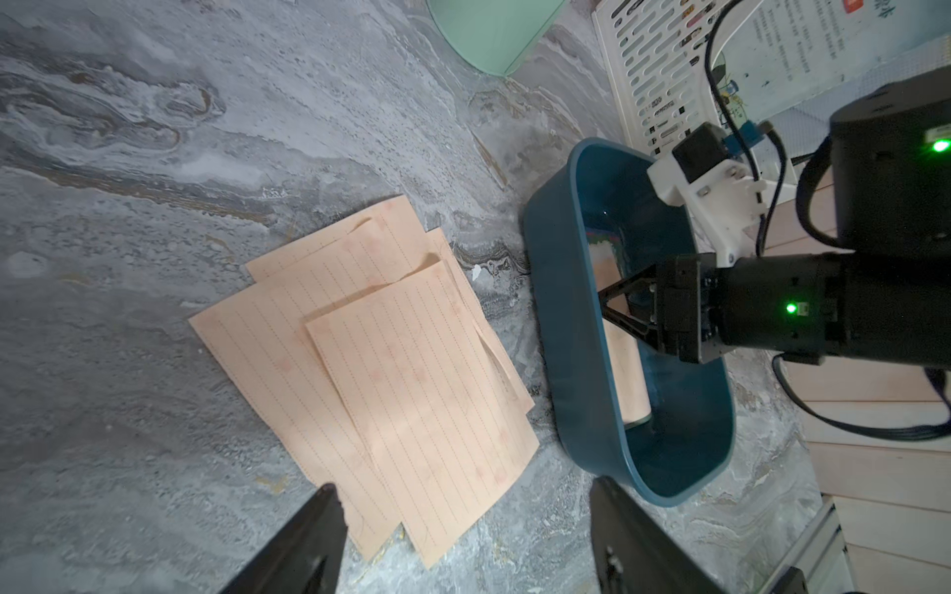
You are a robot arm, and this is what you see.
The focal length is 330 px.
grip width for the tan lined sheet at x=453, y=444 (inches) = 3.7
the tan lined sheet at x=453, y=444 major axis length (inches) = 5.7
